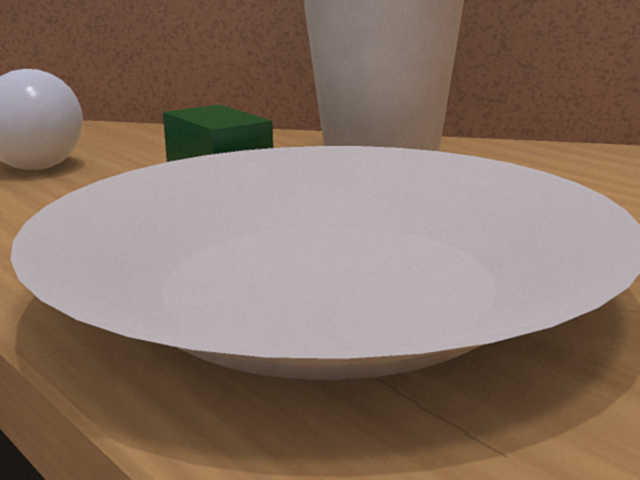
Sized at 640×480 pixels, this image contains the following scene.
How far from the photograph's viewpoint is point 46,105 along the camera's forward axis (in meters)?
0.342

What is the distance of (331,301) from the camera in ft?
0.719

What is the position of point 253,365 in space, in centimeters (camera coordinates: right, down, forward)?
(-1.4, 2.7, 18.0)

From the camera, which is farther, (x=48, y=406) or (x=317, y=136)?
(x=317, y=136)

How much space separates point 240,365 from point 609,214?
11.1 centimetres

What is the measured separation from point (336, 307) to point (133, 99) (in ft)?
0.900

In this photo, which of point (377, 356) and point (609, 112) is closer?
point (377, 356)

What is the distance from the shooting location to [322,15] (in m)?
0.315

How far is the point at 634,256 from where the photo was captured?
7.70 inches

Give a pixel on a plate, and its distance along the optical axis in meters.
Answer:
[328,257], 0.249 meters

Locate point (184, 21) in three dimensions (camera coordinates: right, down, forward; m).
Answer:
(-0.069, -0.112, 0.429)

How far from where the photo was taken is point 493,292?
8.79 inches

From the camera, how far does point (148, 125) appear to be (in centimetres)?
44.8

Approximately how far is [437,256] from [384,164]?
0.055m

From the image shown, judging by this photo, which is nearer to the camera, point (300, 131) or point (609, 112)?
point (609, 112)

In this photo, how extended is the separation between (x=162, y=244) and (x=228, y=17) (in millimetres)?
206

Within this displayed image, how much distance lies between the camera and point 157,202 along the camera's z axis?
266 mm

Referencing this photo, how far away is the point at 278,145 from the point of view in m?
0.401
